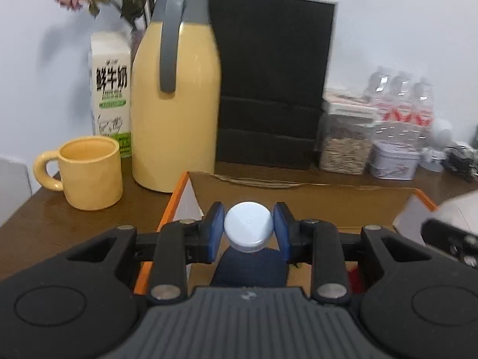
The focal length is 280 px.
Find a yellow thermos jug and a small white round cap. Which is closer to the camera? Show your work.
Yellow thermos jug: pixel (176, 79), depth ≈ 36.1 cm
Small white round cap: pixel (248, 224), depth ≈ 12.9 cm
Compare the depths: 12.9 < 36.1
Closer: small white round cap
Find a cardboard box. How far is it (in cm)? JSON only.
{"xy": [351, 208], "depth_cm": 37.0}
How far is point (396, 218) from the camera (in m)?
0.378
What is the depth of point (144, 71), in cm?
36.4
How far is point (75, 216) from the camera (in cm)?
32.7
